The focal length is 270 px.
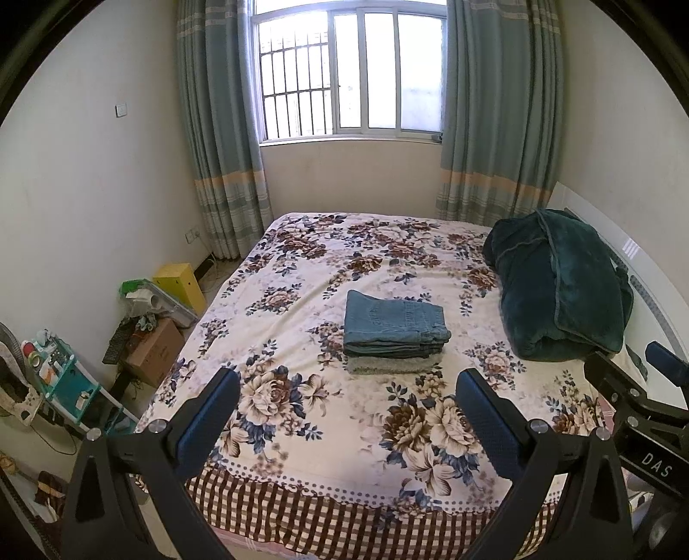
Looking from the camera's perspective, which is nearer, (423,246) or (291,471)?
(291,471)

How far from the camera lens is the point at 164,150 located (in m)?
1.389

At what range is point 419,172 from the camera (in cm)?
164.6

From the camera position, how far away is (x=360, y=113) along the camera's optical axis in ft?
5.129

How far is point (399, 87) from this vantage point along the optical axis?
4.489 ft

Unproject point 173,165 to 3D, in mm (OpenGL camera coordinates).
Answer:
(-1345, 982, -1536)

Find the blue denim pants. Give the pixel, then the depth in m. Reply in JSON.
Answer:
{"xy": [394, 321], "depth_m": 0.794}

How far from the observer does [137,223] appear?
4.319 feet

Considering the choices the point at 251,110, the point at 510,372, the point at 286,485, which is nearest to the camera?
the point at 286,485

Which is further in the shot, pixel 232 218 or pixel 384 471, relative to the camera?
pixel 232 218

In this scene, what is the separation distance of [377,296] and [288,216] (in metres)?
1.003

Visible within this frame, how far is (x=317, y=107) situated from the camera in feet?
5.373

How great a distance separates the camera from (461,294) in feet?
3.534

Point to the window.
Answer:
(351,73)

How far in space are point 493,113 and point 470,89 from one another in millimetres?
214

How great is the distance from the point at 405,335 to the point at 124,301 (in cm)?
157.8

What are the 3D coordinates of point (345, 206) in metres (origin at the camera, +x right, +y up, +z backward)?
(-0.010, 0.645, -1.922)

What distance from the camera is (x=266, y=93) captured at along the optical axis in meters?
1.587

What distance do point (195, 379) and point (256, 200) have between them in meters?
1.528
